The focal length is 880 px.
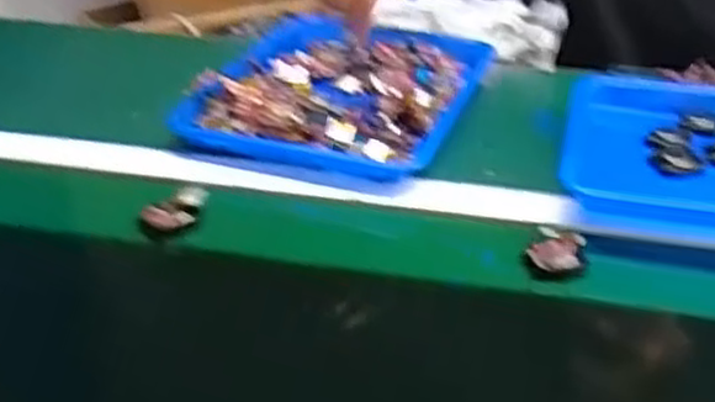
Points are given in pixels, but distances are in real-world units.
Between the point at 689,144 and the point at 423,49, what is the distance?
0.302 m

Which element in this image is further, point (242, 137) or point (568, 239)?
point (242, 137)

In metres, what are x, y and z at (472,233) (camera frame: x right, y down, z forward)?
(0.090, 0.026, 0.685)

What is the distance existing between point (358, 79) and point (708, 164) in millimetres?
349

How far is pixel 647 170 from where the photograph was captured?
74.7cm

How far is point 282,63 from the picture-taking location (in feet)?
3.062

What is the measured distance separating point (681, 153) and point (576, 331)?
1.431 feet

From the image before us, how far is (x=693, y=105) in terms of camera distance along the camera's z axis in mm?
847

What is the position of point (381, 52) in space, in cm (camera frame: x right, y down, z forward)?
(2.6, -15.6, 94.4)

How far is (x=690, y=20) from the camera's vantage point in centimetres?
94.2

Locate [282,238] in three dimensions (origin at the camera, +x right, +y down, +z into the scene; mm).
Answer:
(-61, 31, 724)

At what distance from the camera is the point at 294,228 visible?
722 mm

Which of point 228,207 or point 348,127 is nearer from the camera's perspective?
point 228,207

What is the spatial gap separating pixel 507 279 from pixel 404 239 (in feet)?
0.292

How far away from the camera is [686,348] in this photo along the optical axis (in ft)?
3.513

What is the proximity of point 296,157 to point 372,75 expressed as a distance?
0.174 metres

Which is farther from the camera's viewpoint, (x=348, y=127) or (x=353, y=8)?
(x=348, y=127)

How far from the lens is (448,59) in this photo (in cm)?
93.8

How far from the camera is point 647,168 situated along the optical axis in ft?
2.462

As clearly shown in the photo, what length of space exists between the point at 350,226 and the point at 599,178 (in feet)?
0.690

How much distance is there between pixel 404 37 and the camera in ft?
3.241
